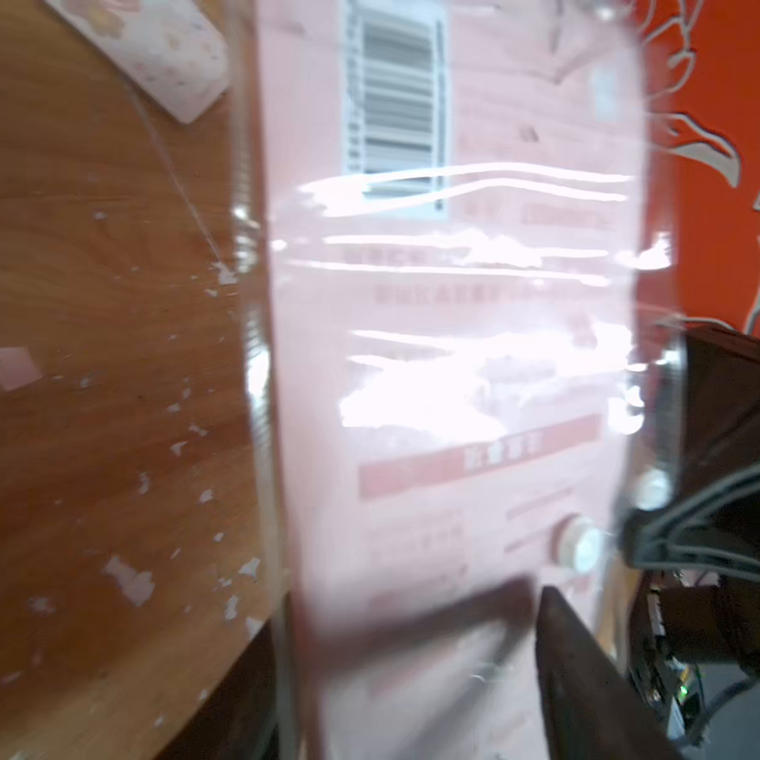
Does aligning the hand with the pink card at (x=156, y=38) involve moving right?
no
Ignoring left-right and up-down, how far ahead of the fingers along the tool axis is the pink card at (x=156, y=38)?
about 9.3 in
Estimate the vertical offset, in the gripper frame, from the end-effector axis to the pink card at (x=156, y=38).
up: 5.4 in
